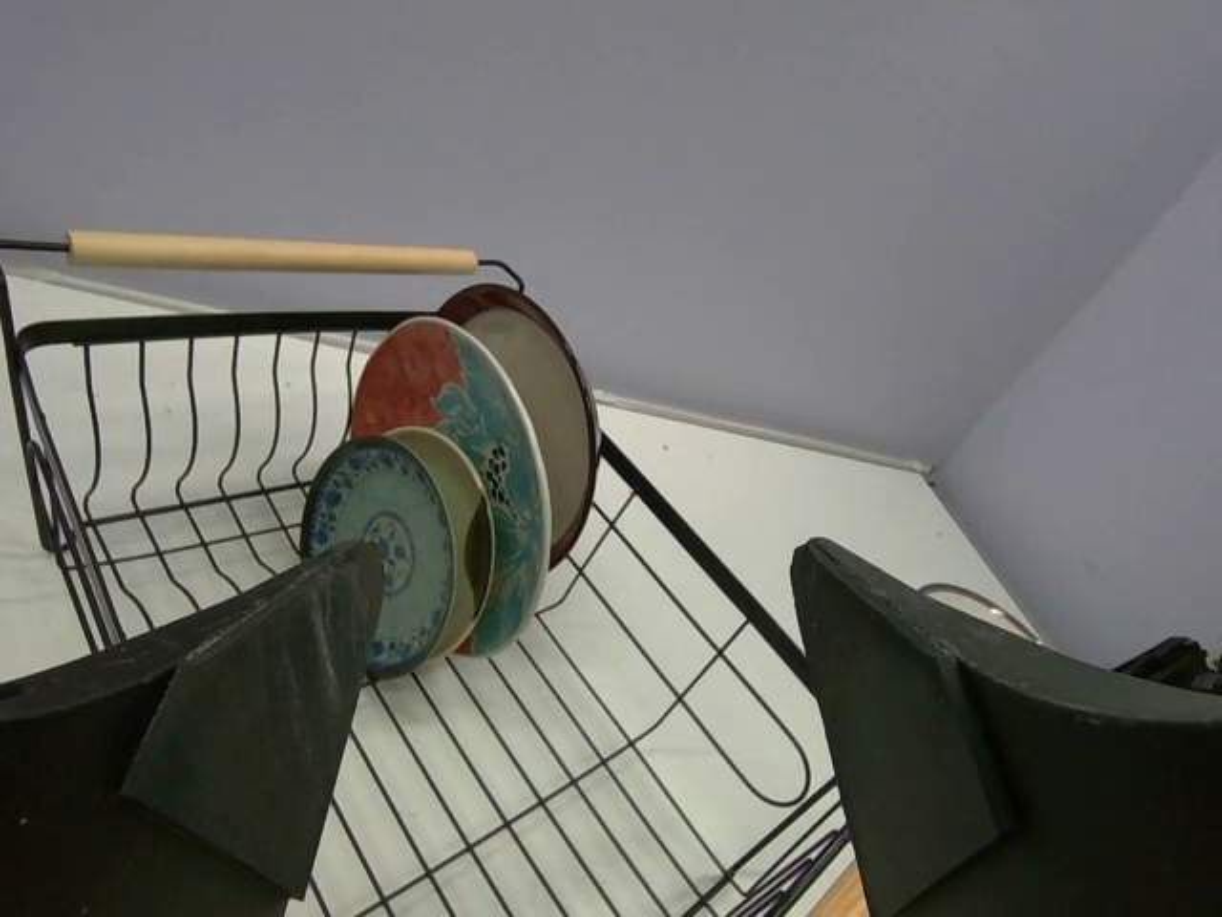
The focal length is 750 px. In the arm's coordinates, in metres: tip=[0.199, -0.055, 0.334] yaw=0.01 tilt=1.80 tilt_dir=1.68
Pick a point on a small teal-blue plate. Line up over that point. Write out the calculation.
Small teal-blue plate: pixel (375, 491)
Going straight down, the gripper lands: below the image
Offset right in the image ≈ -0.060 m
Offset up in the image ≈ 0.260 m
Image right, in the arm's axes = (cos(yaw), sin(yaw)) = (cos(0.01), sin(0.01)) = (1.000, 0.010)
Image up, in the arm's axes = (-sin(yaw), cos(yaw)) = (-0.010, 1.000)
Move = offset right × image right + offset up × image up = -0.060 × (1.000, 0.010) + 0.260 × (-0.010, 1.000) = (-0.063, 0.259) m
Goal = tip + move = (0.199, -0.055) + (-0.063, 0.259) = (0.136, 0.204) m
Distance to move = √((-0.063)² + 0.259²) = 0.267 m
Already lined up (within 0.02 m)? 0.267 ≥ 0.02, so no
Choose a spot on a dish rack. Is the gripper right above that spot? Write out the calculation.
Dish rack: pixel (613, 765)
Going straight down, the gripper lands: below the image
Offset right in the image ≈ 0.141 m
Offset up in the image ≈ 0.170 m
Image right, in the arm's axes = (cos(yaw), sin(yaw)) = (cos(0.01), sin(0.01)) = (1.000, 0.010)
Image up, in the arm's axes = (-sin(yaw), cos(yaw)) = (-0.010, 1.000)
Move = offset right × image right + offset up × image up = 0.141 × (1.000, 0.010) + 0.170 × (-0.010, 1.000) = (0.139, 0.171) m
Goal = tip + move = (0.199, -0.055) + (0.139, 0.171) = (0.338, 0.116) m
Distance to move = √(0.139² + 0.171²) = 0.220 m
Lined up (within 0.02 m)? 0.220 ≥ 0.02, so no
